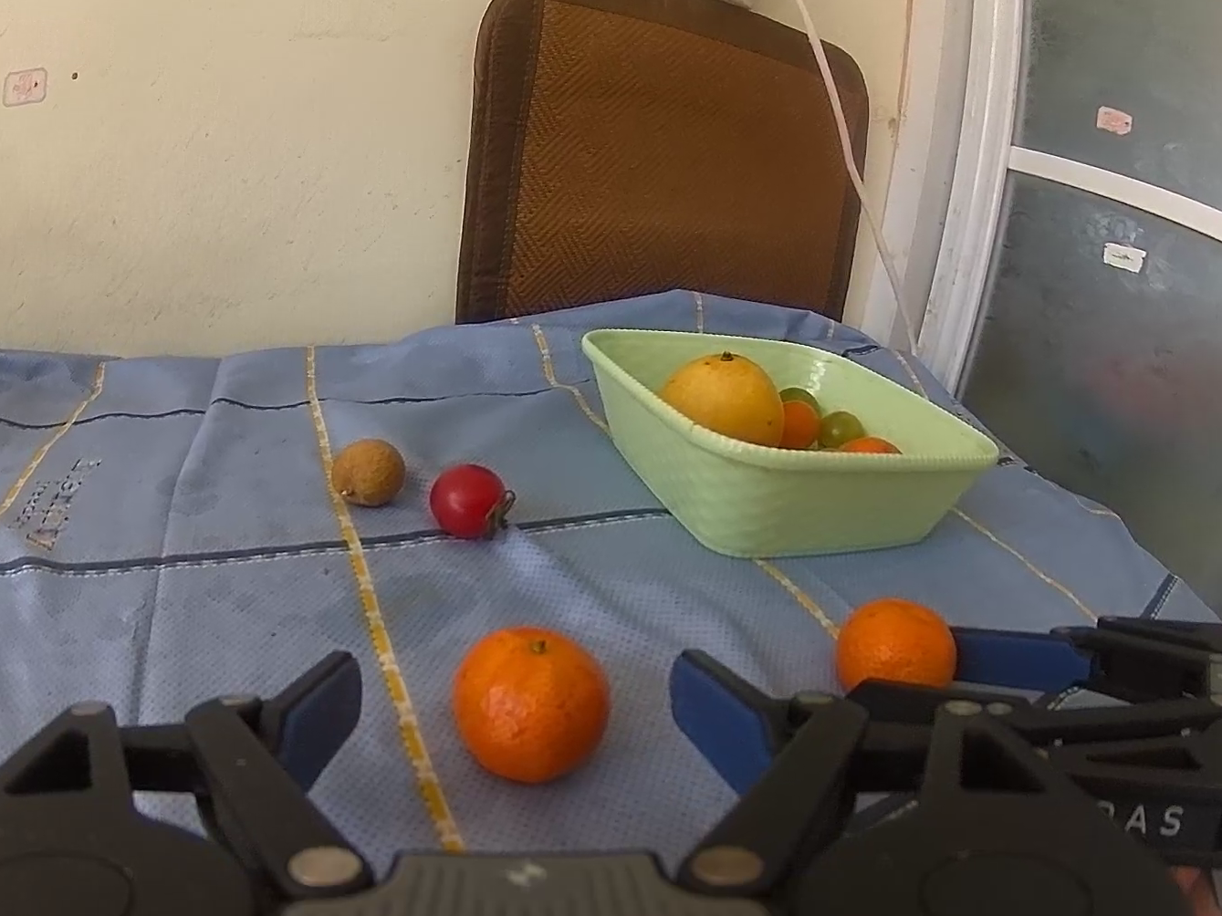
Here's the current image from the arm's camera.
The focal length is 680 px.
[request] Please tell me the depth of the red fruit at (468, 501) as seen from the camera.
[reply] 24.6cm or so.
[request] Checking: how far is the brown fruit at (368, 471) from my camera right now?
[reply] Around 26.1cm.
[request] Give your best guess for how wide the brown fruit at (368, 471) is.
[reply] 3.0cm
[request] I'd like to know the width of the red fruit at (468, 501).
[reply] The red fruit at (468, 501): about 3.0cm.
